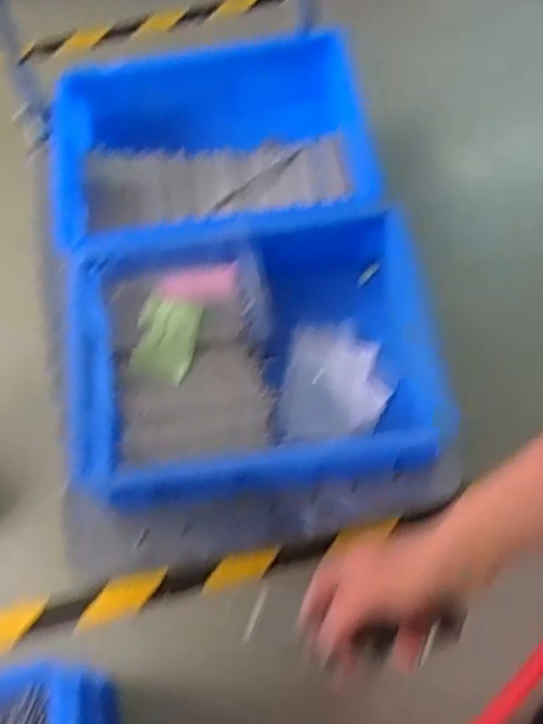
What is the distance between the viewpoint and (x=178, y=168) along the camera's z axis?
94.8 cm

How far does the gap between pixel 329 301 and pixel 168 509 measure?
34.2cm

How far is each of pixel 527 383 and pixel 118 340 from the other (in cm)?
145.2

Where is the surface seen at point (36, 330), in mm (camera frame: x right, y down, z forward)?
(-363, -50, 1093)

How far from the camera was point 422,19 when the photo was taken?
129.9 cm

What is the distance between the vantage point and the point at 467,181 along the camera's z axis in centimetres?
168.2

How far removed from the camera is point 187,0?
4.113 feet

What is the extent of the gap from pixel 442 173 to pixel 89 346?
44.37 inches

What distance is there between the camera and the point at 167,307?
0.83 meters

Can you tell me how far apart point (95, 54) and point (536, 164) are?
3.283 ft

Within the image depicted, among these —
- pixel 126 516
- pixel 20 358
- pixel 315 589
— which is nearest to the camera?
pixel 315 589

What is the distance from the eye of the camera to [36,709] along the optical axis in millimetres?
733

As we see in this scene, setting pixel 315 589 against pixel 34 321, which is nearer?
pixel 315 589

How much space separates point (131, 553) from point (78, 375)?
211mm

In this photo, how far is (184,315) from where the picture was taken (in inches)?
32.66

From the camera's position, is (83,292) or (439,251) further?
(439,251)

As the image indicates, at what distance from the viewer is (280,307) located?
35.87 inches

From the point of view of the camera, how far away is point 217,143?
1037 millimetres

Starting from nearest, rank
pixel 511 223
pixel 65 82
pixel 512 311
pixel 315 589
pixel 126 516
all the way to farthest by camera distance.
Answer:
pixel 315 589, pixel 126 516, pixel 65 82, pixel 511 223, pixel 512 311

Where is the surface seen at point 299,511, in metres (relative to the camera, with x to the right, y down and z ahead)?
(0.032, 0.168, 0.807)

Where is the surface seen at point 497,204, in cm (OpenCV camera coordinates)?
(55.7, -38.8, 175.2)

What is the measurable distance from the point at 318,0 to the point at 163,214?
604 mm

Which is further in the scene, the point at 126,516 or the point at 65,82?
the point at 65,82
